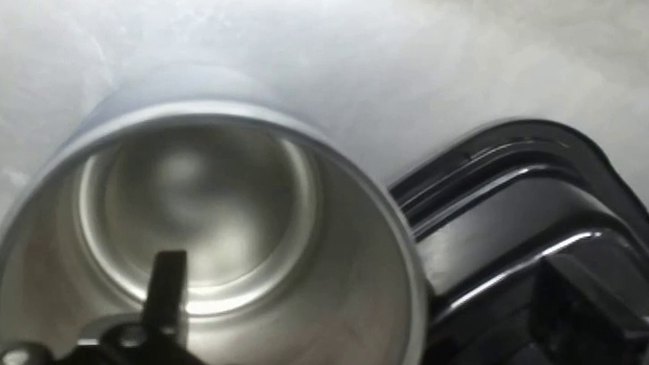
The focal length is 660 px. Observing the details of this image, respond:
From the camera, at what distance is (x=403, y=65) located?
0.708 feet

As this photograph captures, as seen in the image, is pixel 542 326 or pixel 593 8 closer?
pixel 542 326

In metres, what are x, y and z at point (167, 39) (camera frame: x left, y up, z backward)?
(0.049, 0.045, -0.201)

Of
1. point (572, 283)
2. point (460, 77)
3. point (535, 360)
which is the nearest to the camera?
point (572, 283)

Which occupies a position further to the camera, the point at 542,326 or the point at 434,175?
the point at 434,175

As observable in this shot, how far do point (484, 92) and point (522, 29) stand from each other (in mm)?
23

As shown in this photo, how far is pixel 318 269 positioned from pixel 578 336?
0.266 feet

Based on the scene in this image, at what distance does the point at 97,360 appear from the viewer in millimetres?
108

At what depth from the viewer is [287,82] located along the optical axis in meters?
0.211

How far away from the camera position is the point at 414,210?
22.0cm

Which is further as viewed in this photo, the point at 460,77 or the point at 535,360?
the point at 460,77

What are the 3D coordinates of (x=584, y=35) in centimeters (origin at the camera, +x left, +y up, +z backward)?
(-8.2, 4.7, -22.4)

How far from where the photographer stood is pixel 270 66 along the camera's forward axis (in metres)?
0.209

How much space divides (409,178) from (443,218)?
18 millimetres

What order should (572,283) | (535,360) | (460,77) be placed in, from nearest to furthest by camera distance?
1. (572,283)
2. (535,360)
3. (460,77)

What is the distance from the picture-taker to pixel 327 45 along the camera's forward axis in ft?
0.689

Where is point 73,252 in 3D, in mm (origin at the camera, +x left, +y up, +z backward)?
(75, -21, -190)

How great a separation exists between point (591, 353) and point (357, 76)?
0.356 feet

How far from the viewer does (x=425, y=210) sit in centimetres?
21.9

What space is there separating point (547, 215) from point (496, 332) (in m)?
0.038

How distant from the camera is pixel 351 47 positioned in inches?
8.34

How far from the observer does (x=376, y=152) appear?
0.725 ft
